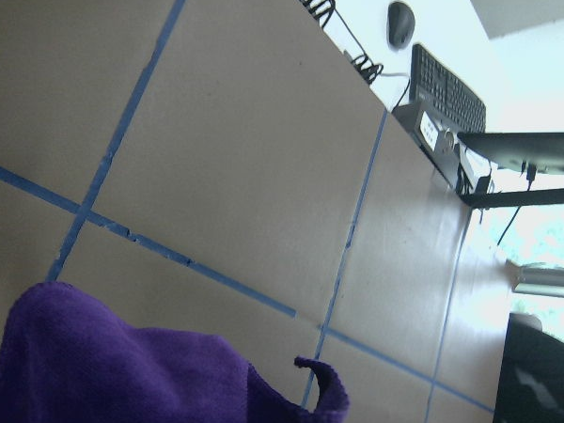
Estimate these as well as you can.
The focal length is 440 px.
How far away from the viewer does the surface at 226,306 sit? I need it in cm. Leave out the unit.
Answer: 52
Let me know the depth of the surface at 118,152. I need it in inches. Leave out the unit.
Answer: 17
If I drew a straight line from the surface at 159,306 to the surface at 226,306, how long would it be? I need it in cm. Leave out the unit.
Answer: 9
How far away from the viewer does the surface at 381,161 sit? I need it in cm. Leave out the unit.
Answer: 77
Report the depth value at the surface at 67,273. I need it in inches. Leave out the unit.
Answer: 15
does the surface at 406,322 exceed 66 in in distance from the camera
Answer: nope
